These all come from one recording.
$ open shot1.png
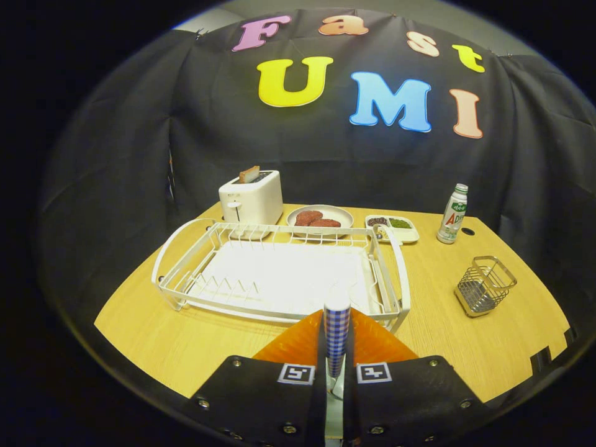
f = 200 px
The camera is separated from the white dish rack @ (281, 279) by 40.0 cm.
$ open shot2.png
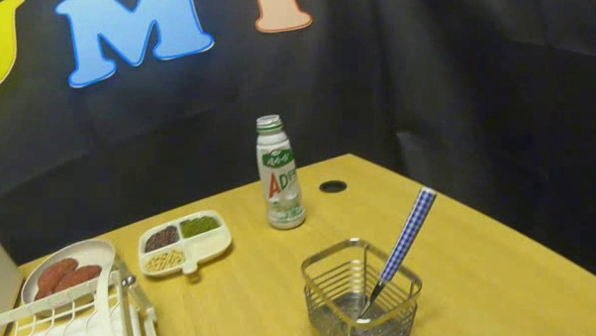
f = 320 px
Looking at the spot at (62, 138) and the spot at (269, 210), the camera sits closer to the spot at (269, 210).
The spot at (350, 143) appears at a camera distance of 98.5 cm.
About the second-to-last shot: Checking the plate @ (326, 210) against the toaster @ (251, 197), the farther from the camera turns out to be the plate.
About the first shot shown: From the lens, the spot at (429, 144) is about 66.5 cm away.
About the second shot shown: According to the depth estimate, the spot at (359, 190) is 61.1 cm from the camera.
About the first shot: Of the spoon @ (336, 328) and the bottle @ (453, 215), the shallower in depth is the spoon.
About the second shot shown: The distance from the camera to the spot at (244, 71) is 79.4 cm.
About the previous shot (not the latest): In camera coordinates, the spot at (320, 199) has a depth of 83.1 cm.
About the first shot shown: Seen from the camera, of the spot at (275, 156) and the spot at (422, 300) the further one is the spot at (275, 156).
